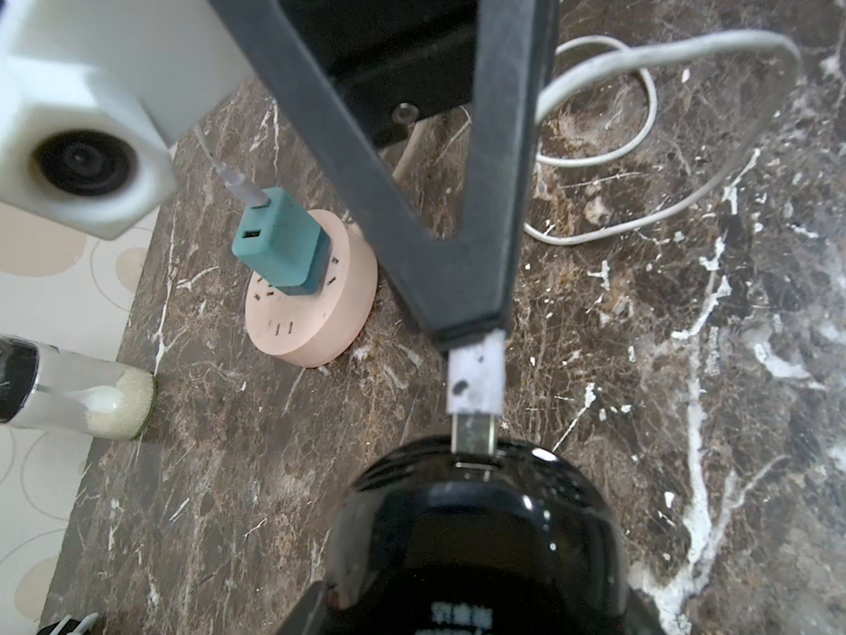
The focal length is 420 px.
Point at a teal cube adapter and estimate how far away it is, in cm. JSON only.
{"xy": [281, 241], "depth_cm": 22.9}
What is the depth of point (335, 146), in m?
0.073
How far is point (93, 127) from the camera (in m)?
0.094
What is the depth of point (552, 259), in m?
0.225
